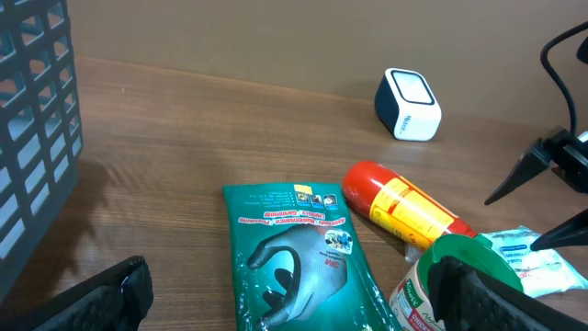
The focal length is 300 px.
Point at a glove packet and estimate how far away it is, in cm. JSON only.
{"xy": [305, 285], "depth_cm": 24.8}
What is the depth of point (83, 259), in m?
0.245
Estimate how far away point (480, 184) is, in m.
0.473
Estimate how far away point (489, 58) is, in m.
0.615
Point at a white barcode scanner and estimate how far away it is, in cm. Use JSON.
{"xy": [407, 106], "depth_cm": 50.6}
